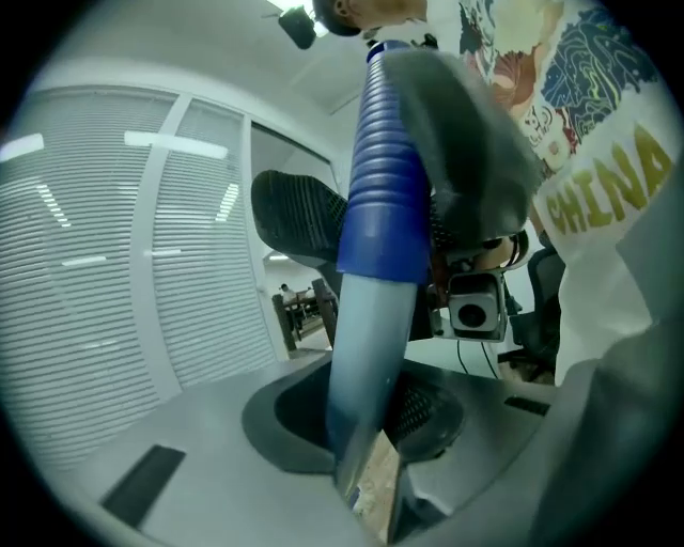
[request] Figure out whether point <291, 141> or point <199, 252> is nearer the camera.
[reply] point <199, 252>
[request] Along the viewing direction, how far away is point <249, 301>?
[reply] 641 millimetres
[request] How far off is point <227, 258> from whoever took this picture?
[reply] 602 millimetres
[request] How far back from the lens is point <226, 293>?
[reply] 570 millimetres
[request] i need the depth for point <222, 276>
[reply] 574 millimetres
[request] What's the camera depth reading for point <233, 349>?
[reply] 536 millimetres
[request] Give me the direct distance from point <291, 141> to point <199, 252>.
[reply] 1159 millimetres
